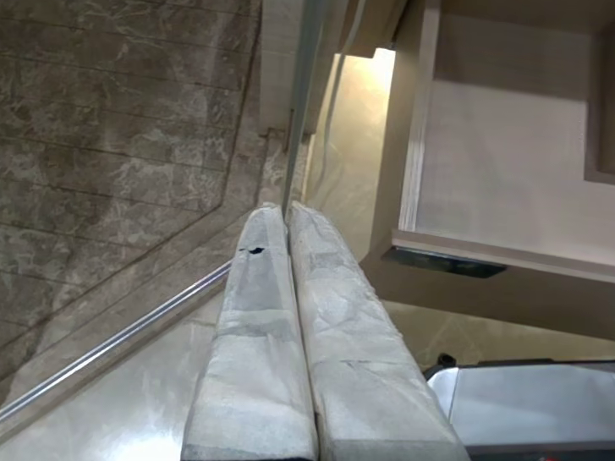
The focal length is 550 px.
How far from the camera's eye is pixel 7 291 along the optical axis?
0.730m

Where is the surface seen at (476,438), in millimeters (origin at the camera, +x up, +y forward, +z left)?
(-218, 596, -174)

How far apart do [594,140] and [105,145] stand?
0.652 m

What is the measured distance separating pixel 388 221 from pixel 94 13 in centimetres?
68.5

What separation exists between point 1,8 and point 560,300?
36.80 inches

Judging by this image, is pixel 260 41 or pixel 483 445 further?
pixel 260 41

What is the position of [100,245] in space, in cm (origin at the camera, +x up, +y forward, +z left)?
(-2.1, 77.7, 30.5)

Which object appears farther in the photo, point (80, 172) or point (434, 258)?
point (80, 172)

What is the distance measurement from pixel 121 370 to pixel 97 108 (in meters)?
0.412

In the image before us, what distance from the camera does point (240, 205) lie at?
83.4cm

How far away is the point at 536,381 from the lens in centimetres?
60.2

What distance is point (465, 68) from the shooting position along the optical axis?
26.85 inches

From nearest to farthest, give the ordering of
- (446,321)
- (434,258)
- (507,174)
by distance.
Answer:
(434,258)
(507,174)
(446,321)

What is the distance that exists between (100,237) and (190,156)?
18.6 centimetres

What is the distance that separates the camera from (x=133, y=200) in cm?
80.8

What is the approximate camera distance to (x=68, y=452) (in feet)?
2.254

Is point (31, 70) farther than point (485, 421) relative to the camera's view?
Yes

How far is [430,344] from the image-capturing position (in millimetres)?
822

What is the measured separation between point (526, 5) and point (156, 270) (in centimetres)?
57.3

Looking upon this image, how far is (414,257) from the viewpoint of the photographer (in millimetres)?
479

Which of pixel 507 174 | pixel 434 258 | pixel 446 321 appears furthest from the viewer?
pixel 446 321

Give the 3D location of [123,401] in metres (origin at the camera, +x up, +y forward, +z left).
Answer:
(-0.233, 0.721, 0.253)

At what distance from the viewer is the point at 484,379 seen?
594 millimetres
